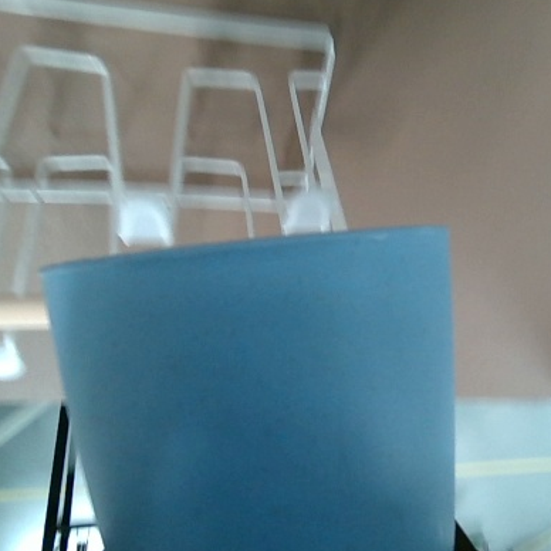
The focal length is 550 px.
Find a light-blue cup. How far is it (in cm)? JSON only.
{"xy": [262, 391], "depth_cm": 7.7}
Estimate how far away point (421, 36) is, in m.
0.348
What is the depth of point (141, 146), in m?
0.371
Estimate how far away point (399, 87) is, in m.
0.373
